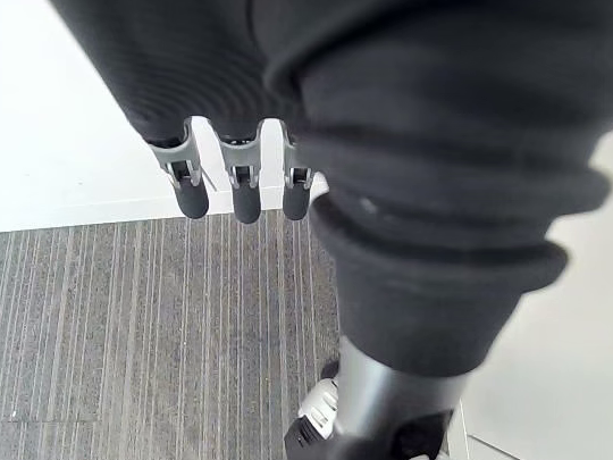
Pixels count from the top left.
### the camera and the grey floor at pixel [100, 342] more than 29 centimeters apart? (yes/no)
yes

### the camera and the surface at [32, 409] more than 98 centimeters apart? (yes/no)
no

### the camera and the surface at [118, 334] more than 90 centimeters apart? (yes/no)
no

